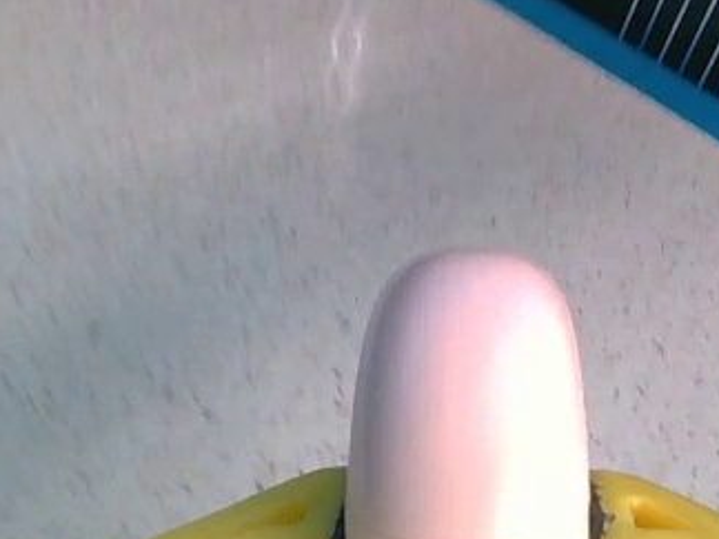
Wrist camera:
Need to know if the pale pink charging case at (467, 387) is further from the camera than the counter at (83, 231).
no
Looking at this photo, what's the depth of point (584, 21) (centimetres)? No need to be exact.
66cm
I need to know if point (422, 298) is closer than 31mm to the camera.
no
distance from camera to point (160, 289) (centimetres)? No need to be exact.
38cm
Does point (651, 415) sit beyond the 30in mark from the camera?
no
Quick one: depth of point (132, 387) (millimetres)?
349mm
